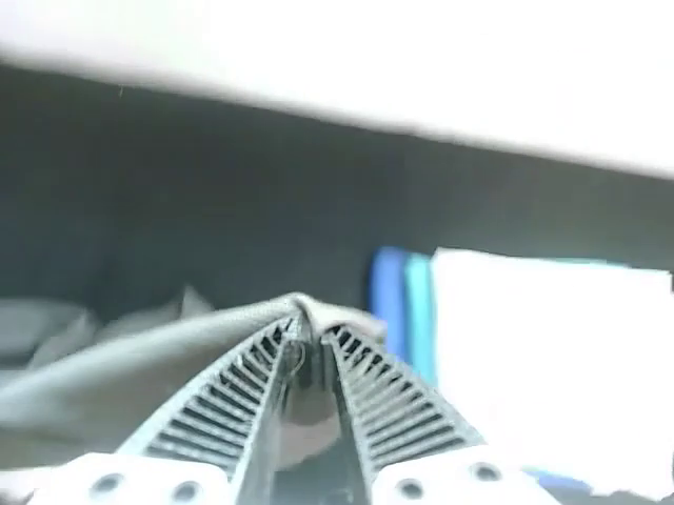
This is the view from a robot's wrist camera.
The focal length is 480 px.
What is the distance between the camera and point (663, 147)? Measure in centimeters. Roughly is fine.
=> around 49 cm
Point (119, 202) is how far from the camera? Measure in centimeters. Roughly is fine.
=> around 40 cm
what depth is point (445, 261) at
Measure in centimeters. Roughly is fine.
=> around 42 cm
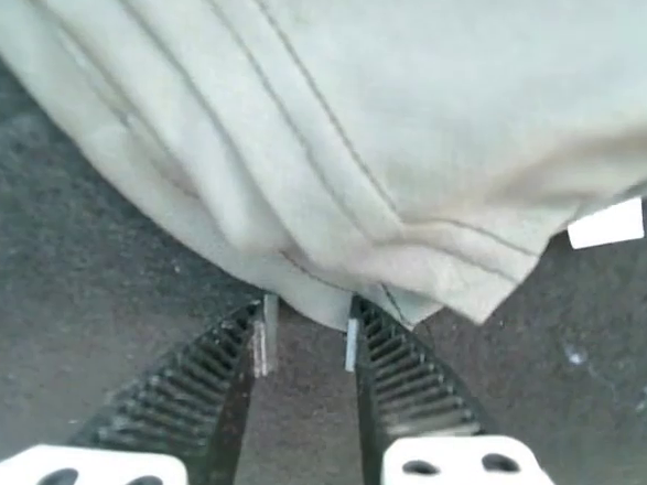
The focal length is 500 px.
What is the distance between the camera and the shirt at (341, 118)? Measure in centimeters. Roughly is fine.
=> around 10 cm
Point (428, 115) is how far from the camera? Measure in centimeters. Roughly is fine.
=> around 10 cm
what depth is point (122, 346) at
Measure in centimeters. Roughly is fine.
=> around 15 cm
